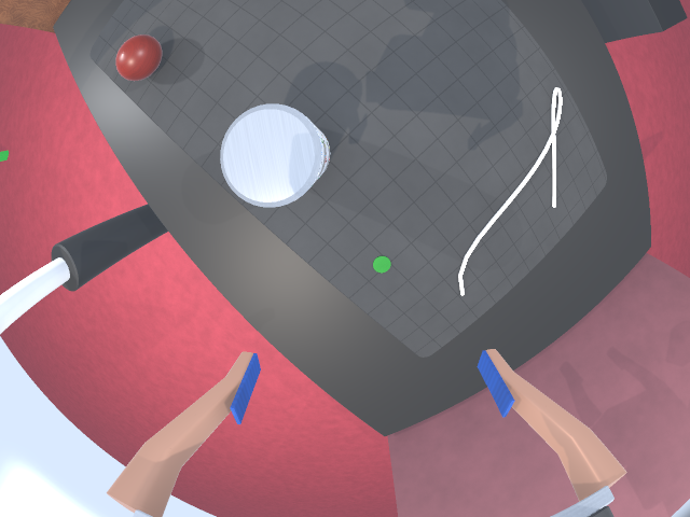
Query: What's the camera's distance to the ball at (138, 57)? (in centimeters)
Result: 16.9 cm
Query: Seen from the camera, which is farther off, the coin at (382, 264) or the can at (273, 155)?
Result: the coin
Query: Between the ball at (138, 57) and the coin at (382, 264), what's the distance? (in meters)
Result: 0.362 m
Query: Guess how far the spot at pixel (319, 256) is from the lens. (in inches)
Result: 12.1 in
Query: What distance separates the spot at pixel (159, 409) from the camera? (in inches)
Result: 54.3 in
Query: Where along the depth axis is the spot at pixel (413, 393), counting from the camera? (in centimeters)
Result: 40.1 cm
